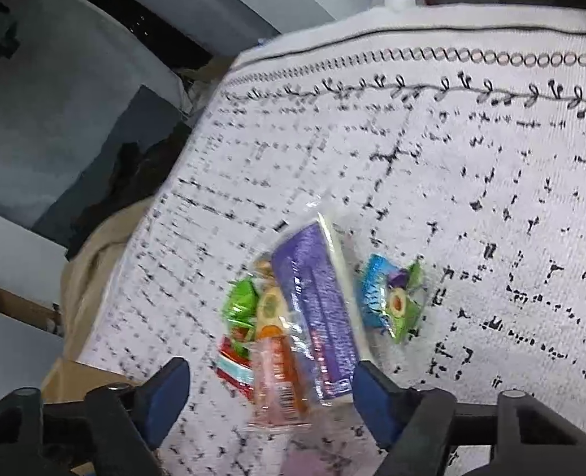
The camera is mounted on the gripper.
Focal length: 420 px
The blue-and-green packet at pixel (391,300) is how far from the camera? (Unit: inches) Answer in a sentence. -> It's 9.0 in away.
The spot at (256,282) is how far from the camera? (Unit: inches) Answer in a sentence. -> It's 12.0 in away.
The spot at (333,157) is how far from the camera? (Unit: inches) Answer in a sentence. -> It's 13.9 in away.
